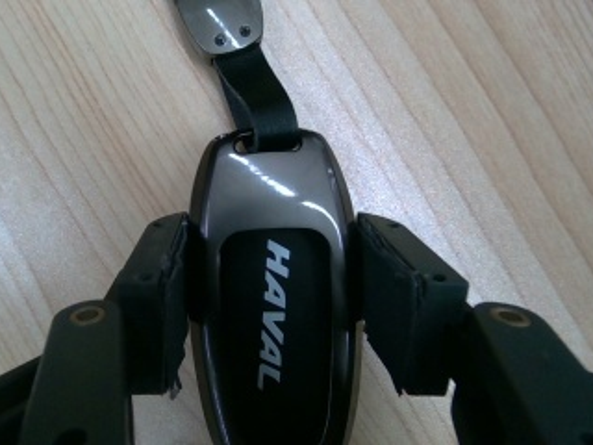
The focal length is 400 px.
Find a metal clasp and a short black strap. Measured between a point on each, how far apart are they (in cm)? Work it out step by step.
Metal clasp: at (219, 21), depth: about 8.7 cm
Short black strap: at (254, 88), depth: about 8.4 cm
Offset across the image: about 1.7 cm
Depth offset = 8.7 - 8.4 = 0.3 cm
Total distance = sqrt(offset across the image^2 + depth offset^2) = sqrt(1.7^2 + 0.3^2) = 1.7 cm
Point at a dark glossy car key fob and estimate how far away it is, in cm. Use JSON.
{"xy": [271, 279], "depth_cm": 8.1}
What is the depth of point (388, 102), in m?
0.109
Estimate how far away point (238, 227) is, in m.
0.080
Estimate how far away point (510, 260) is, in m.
0.109
